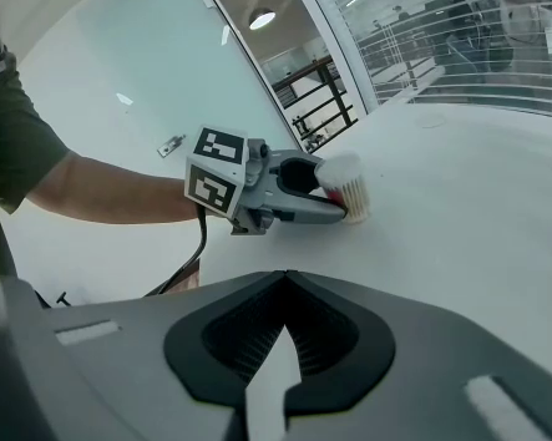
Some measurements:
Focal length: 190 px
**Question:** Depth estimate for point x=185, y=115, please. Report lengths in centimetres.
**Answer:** 108.9 cm from the camera.

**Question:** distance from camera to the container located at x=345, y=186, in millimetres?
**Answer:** I'd estimate 200 mm.

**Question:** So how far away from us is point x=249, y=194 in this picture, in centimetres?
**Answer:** I'd say 20.9 cm.

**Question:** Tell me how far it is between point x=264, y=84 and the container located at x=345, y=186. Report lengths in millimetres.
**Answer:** Just about 1377 mm.

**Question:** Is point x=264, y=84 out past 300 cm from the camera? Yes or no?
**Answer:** No.

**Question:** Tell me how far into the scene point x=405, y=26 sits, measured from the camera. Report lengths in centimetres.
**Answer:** The depth is 21.2 cm.

